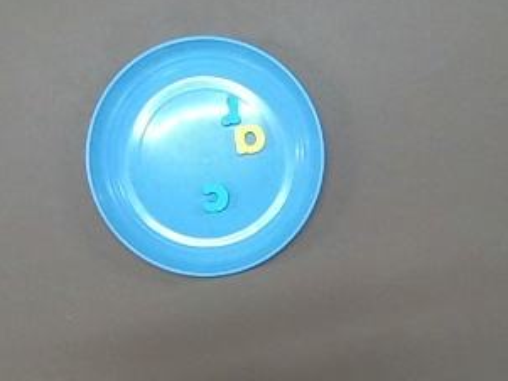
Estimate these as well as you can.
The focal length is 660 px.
width check, the blue plate @ <205, 139> vs 33 centimeters: is it wider
Yes or no? -> no
